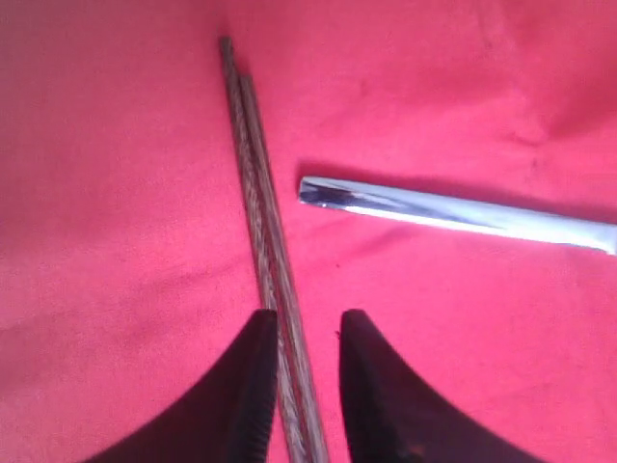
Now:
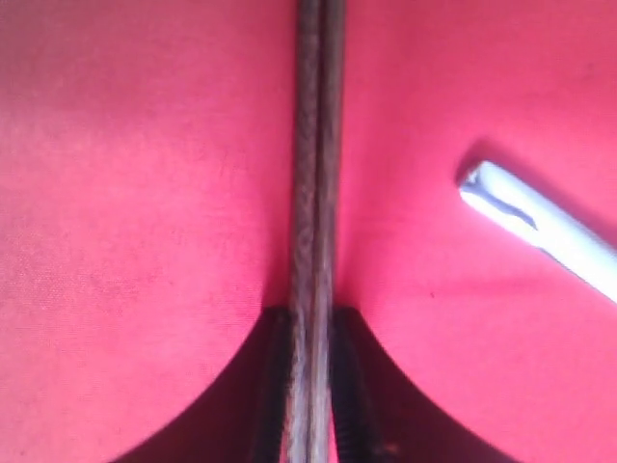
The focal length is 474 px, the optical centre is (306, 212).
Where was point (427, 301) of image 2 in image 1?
[323, 275]
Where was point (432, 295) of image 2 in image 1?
[324, 270]
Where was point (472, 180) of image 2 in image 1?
[307, 187]
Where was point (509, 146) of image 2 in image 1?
[320, 157]
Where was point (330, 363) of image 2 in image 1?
on the gripper
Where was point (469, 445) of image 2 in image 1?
on the gripper
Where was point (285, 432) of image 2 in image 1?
on the gripper
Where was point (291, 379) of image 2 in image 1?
on the gripper
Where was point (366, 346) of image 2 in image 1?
on the gripper
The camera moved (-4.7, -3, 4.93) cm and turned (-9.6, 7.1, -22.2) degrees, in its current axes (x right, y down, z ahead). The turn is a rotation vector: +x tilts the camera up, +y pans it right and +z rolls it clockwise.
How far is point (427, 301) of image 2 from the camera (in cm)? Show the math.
Match in image 1: (323, 275)
Lens distortion: small
With the camera's turn undone = (323, 275) rotated by (9.6, -7.1, 22.2) degrees = (256, 188)
Disparity in x = 256 − 427 = -171 px
Pixels from centre = 256 − 306 = -50 px
Depth = (focal length × move right − pixels from centre × move ahead) ÷ disparity = (474 × (-4.7) − (-50) × 4.93) ÷ (-171) = (-2227.8 − (-246.5)) ÷ (-171) = -1981.3 ÷ (-171) = 11.6 cm
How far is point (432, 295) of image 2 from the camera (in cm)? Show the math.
Match in image 1: (324, 270)
Lens distortion: small
With the camera's turn undone = (324, 270) rotated by (9.6, -7.1, 22.2) degrees = (259, 183)
Disparity in x = 259 − 432 = -173 px
Pixels from centre = 259 − 306 = -47 px
Depth = (focal length × move right − pixels from centre × move ahead) ÷ disparity = (474 × (-4.7) − (-47) × 4.93) ÷ (-173) = (-2227.8 − (-231.71)) ÷ (-173) = -1996.09 ÷ (-173) = 11.5 cm
